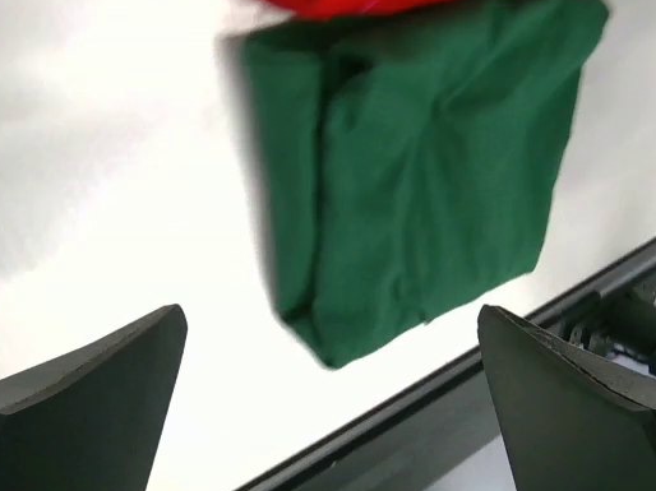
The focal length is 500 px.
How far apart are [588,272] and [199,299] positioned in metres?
0.435

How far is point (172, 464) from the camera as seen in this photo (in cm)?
31.6

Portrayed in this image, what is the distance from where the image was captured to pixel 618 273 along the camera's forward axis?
58.2cm

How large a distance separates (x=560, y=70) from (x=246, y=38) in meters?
0.202

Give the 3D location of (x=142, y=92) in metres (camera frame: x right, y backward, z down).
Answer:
(-0.080, -0.216, -0.065)

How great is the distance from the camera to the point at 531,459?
0.357 ft

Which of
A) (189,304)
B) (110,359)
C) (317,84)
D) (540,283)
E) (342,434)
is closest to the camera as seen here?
(110,359)

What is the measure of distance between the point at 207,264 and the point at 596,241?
0.422m

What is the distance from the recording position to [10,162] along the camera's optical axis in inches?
7.87

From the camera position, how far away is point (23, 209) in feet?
0.687

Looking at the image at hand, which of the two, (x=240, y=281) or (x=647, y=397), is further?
(x=240, y=281)

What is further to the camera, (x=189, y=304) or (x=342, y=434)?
(x=342, y=434)

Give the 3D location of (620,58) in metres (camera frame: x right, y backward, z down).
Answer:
(0.236, -0.401, -0.151)

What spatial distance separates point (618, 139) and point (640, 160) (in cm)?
6.1

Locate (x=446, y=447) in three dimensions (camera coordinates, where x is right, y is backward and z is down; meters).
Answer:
(0.122, -0.507, 0.208)

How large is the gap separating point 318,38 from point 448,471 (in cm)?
47.6

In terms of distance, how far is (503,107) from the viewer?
0.987 feet

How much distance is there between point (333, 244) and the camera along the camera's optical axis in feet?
0.856

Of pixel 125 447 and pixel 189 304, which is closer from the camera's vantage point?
pixel 125 447

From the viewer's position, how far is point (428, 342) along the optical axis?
417mm

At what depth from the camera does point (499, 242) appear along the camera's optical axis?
0.345 metres

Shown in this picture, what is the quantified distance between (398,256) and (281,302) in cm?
7.4

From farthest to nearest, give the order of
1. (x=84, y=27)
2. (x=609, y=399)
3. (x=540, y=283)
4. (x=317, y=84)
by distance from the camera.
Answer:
1. (x=540, y=283)
2. (x=317, y=84)
3. (x=84, y=27)
4. (x=609, y=399)
